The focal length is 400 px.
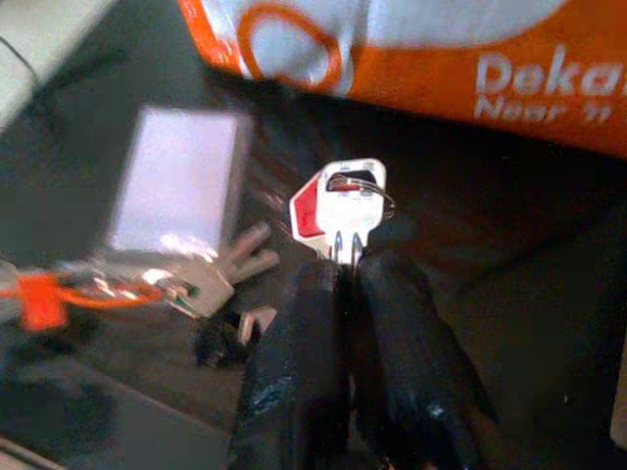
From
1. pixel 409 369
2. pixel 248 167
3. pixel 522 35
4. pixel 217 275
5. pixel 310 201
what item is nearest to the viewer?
pixel 409 369

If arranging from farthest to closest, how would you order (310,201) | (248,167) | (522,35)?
(248,167) > (522,35) > (310,201)

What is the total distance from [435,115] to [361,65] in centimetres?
4.7

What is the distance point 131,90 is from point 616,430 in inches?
11.47

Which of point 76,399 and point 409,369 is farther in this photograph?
point 76,399

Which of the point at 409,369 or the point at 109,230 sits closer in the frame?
the point at 409,369

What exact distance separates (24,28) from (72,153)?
0.112 m

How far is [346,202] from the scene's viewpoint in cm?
10.5

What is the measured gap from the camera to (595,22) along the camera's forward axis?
131mm

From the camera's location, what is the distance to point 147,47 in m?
0.247

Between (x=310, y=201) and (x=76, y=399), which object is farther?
(x=76, y=399)

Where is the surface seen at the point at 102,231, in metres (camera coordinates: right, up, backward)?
(-0.102, 0.000, -0.193)

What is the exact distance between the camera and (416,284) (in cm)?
7.7

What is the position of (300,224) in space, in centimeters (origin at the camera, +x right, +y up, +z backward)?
(-0.3, 0.2, -10.7)

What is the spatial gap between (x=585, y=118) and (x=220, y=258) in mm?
171

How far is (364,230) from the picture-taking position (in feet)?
0.340

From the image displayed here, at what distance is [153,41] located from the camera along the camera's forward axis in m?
0.250

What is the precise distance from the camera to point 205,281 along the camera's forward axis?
0.570 feet

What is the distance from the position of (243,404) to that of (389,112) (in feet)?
0.638

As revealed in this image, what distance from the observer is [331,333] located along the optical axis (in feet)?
0.218

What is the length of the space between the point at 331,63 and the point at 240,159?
0.067 m

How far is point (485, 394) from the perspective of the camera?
0.063m

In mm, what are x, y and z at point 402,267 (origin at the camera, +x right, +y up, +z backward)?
(19, -8, -83)
